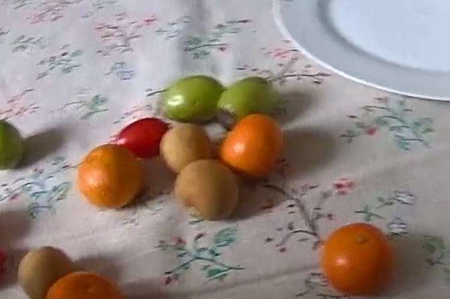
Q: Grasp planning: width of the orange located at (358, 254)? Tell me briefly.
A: 2.9cm or so.
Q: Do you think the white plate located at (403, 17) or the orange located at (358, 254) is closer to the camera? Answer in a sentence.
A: The orange is the nearer one.
